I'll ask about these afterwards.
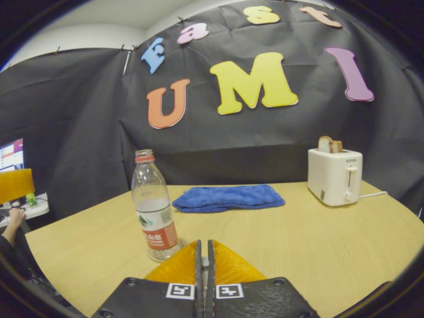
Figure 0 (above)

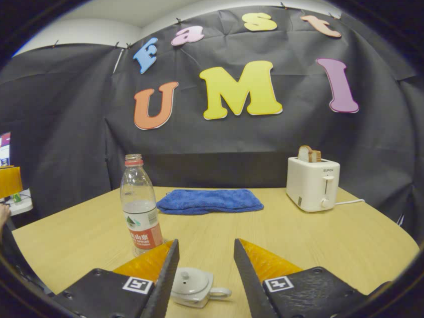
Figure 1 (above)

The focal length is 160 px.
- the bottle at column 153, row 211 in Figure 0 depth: 0.23 meters
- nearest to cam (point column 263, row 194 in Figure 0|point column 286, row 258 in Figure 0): point column 286, row 258 in Figure 0
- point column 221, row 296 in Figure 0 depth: 0.05 meters
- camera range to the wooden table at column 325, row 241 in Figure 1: 0.27 meters
